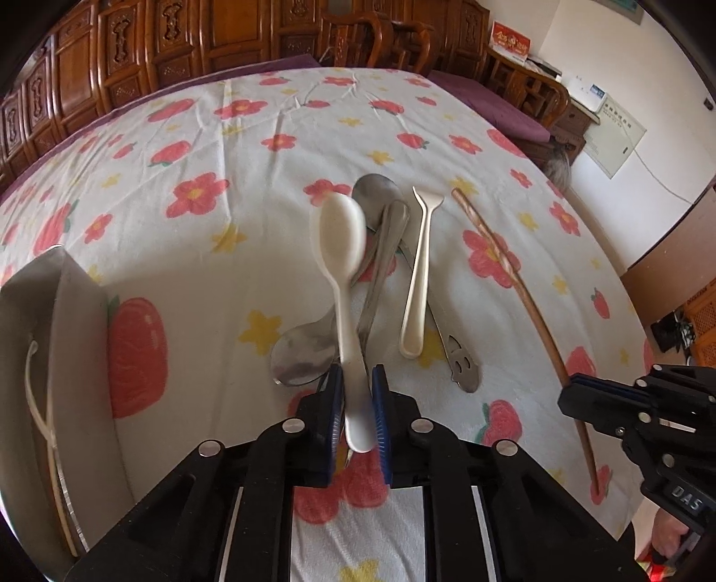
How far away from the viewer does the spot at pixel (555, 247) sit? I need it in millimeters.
about 220 mm

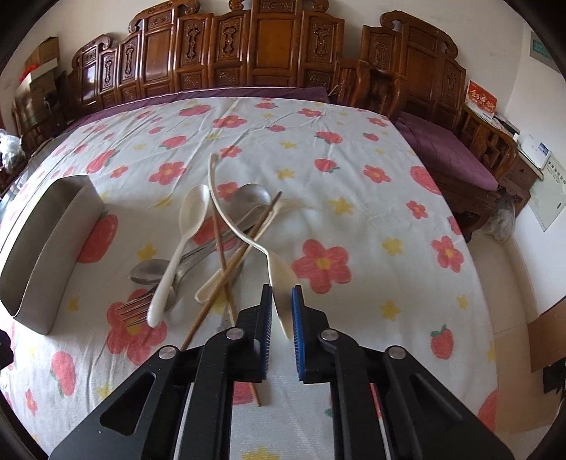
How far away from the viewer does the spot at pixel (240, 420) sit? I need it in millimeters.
about 113 mm

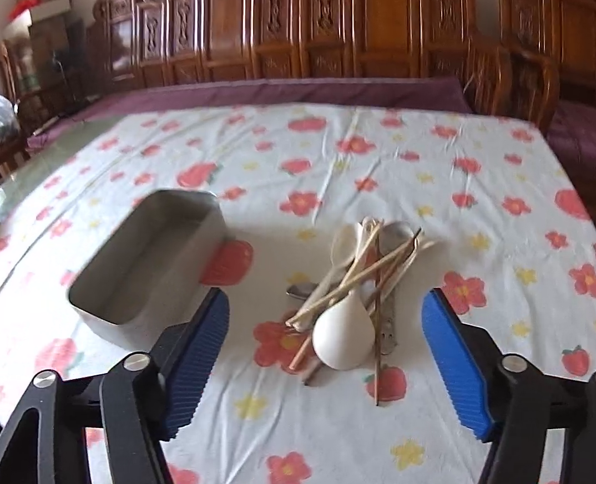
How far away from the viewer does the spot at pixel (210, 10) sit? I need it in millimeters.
about 1258 mm

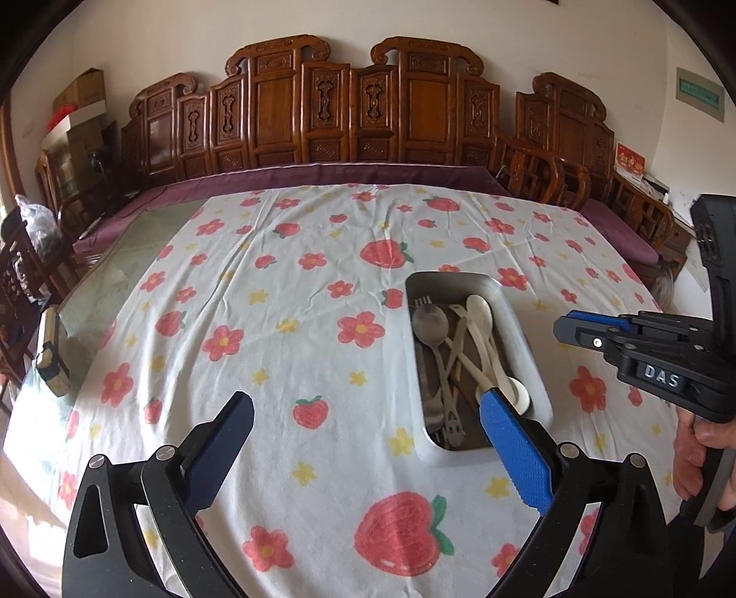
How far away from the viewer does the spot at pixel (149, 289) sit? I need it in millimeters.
about 386 mm

